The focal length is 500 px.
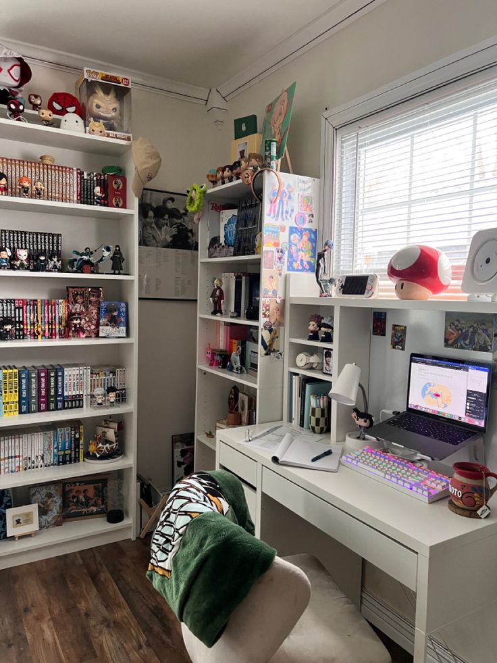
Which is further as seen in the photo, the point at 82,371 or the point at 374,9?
the point at 82,371

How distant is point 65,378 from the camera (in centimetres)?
267

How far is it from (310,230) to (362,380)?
77 centimetres

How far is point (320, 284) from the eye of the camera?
7.45 feet

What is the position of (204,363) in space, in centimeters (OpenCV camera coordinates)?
(-25, 18, 291)

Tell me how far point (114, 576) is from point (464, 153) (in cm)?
241

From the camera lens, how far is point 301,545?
6.77ft

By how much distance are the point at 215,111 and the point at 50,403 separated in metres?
2.03

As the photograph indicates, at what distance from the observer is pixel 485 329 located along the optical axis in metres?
1.70

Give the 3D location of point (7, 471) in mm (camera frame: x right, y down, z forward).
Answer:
(-1231, 715, 2564)

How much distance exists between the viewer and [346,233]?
7.77 ft

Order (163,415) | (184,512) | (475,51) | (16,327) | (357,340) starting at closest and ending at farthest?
(184,512)
(475,51)
(357,340)
(16,327)
(163,415)

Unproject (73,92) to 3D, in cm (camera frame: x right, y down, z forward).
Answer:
(-98, -134, 281)

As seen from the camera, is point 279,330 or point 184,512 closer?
point 184,512

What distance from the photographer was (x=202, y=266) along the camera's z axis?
2834 millimetres

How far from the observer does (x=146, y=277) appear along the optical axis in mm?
3053

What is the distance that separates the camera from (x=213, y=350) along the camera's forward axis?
9.38 ft

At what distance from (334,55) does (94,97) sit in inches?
47.8

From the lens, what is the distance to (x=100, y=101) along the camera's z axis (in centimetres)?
259

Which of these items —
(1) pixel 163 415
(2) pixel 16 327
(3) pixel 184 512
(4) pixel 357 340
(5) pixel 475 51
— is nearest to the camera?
(3) pixel 184 512

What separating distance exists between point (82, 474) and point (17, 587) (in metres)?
0.57

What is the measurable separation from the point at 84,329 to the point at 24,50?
1500 millimetres

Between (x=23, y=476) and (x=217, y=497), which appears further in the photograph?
(x=23, y=476)
